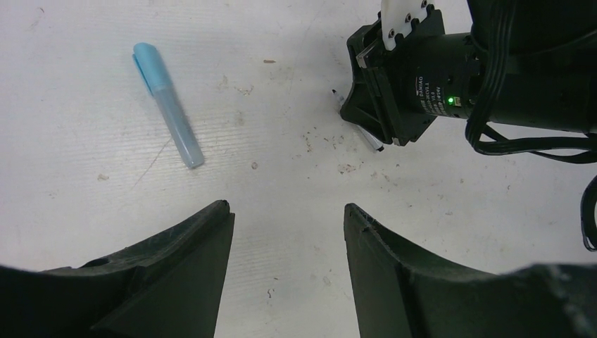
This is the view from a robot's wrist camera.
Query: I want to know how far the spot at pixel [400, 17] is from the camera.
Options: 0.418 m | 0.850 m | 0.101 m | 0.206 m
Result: 0.206 m
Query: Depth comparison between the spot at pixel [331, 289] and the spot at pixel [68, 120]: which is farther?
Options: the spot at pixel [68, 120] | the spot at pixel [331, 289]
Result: the spot at pixel [331, 289]
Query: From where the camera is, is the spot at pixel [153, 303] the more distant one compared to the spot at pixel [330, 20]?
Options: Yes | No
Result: No
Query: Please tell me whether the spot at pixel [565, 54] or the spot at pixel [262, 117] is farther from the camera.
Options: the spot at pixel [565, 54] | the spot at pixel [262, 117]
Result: the spot at pixel [262, 117]
